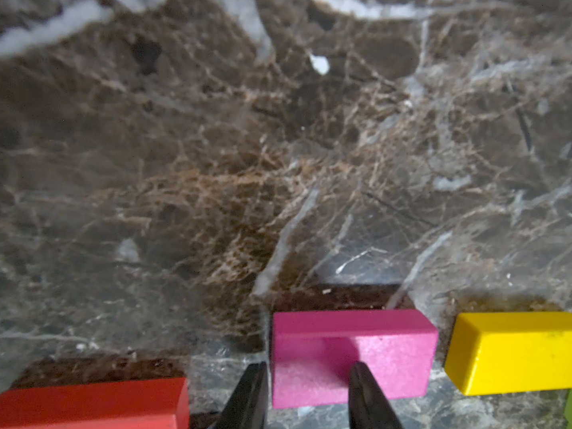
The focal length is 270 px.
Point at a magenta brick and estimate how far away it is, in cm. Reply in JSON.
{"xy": [321, 341], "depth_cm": 8.9}
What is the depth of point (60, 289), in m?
0.088
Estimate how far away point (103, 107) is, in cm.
7.7
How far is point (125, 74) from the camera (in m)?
0.076
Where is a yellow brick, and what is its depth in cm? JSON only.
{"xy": [510, 351], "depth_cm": 10.7}
